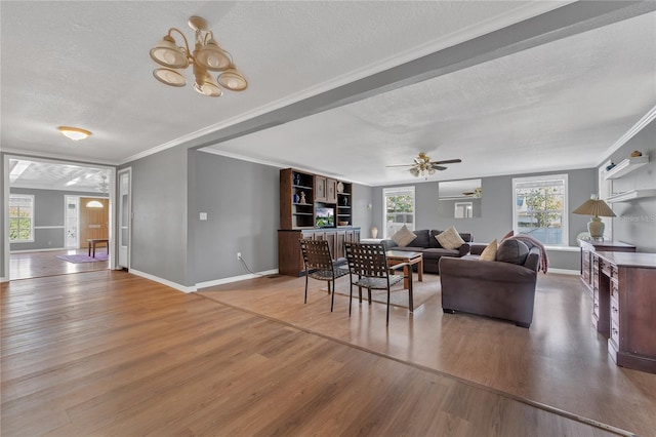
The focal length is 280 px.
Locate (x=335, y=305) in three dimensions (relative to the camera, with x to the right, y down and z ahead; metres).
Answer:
(0.11, 1.20, 3.81)

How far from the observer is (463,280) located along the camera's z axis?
338 cm

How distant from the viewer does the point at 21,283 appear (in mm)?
4945

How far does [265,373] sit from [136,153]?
5.26 metres

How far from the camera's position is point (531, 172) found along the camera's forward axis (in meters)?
6.76

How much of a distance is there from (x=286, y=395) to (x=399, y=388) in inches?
30.7

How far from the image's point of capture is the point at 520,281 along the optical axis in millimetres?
3037

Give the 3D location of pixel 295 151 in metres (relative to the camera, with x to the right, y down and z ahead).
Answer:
(-0.59, -1.23, 5.05)

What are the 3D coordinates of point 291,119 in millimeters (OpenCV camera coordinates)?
(-388, -1053, 2939)

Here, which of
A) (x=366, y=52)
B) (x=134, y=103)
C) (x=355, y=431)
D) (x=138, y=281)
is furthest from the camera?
(x=138, y=281)

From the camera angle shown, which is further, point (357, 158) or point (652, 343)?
point (357, 158)

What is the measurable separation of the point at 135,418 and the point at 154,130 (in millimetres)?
3681

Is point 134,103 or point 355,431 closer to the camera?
point 355,431

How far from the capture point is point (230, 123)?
11.7 ft

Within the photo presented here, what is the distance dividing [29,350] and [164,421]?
1.90m

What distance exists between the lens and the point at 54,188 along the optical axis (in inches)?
396

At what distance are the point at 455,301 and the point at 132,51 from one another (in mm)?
4072

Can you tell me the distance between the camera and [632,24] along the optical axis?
69.3 inches

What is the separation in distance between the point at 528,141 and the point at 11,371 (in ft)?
21.1

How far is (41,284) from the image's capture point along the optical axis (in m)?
4.89

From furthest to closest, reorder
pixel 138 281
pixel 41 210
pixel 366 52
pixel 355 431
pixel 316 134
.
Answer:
1. pixel 41 210
2. pixel 138 281
3. pixel 316 134
4. pixel 366 52
5. pixel 355 431

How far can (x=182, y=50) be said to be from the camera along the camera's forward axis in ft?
5.83

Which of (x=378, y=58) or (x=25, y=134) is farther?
(x=25, y=134)
